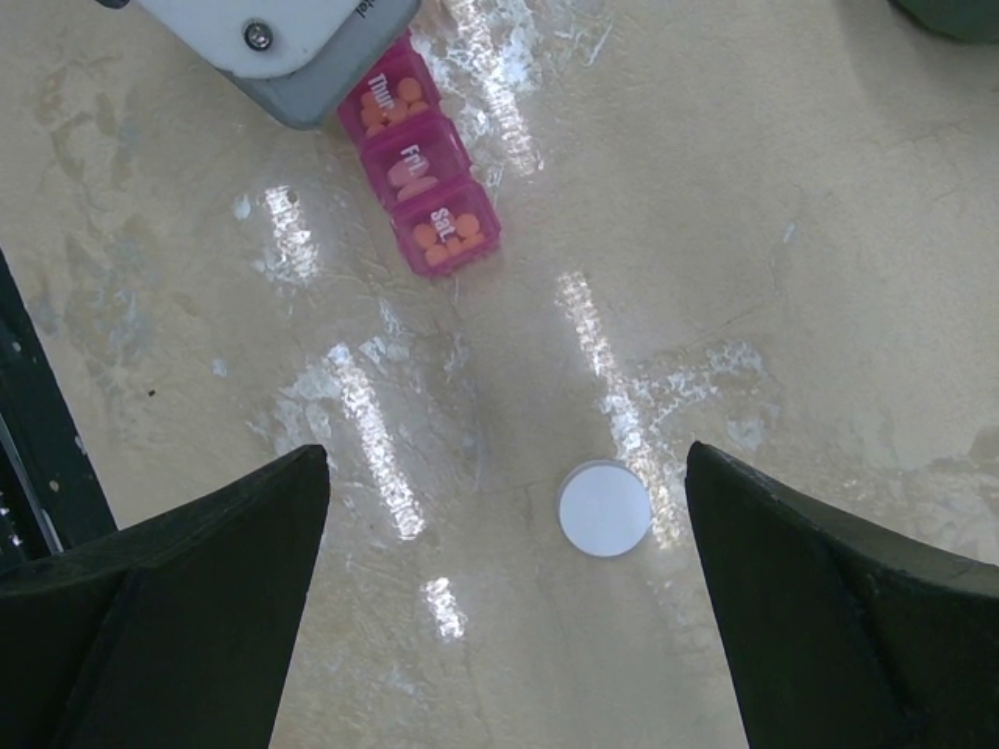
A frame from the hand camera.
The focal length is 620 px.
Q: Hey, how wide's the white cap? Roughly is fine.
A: 4 centimeters
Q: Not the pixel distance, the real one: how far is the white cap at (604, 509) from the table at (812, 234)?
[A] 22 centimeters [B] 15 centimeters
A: B
